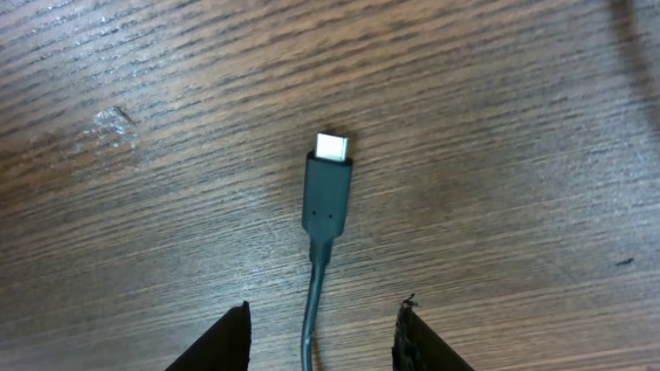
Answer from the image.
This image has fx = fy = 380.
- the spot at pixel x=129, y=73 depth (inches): 3.7
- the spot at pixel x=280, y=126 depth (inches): 3.9
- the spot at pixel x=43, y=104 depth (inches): 3.9
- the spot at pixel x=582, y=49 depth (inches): 3.4
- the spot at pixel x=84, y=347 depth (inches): 5.7
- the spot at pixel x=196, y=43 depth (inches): 3.6
